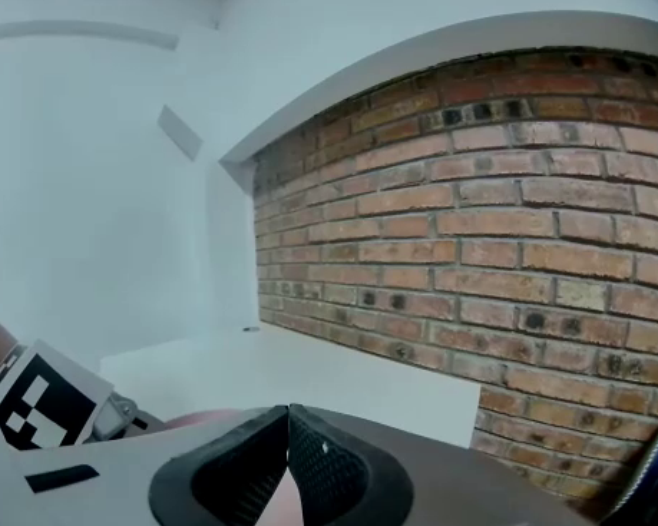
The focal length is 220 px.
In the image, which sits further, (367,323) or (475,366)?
(367,323)

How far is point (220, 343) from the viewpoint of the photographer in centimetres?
61.3

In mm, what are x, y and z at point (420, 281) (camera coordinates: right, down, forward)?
(206, 37, 485)

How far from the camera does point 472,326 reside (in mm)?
414

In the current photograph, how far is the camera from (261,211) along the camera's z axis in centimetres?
83.5

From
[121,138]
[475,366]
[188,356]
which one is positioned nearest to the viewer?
[475,366]

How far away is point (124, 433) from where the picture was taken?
0.084 m

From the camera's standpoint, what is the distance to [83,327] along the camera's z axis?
429 mm

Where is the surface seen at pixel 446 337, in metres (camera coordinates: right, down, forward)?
(0.262, 0.153, 0.444)

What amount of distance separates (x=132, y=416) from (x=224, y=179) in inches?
34.26

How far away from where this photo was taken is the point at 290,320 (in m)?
0.748

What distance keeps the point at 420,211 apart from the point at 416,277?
145 mm

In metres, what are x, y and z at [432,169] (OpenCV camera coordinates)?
(0.228, -0.206, 0.466)

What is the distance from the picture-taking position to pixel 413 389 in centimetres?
38.8

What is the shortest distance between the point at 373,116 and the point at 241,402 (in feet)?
2.380

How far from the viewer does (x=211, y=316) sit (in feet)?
2.436

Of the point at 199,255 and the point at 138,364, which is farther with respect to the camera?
the point at 199,255

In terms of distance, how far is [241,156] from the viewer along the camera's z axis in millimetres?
771

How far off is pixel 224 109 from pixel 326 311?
85.5 centimetres

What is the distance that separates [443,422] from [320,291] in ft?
1.526

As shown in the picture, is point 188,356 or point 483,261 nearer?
point 483,261

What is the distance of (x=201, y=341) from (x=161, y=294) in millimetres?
233

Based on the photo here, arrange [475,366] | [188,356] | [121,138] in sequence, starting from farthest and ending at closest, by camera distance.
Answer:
1. [121,138]
2. [188,356]
3. [475,366]
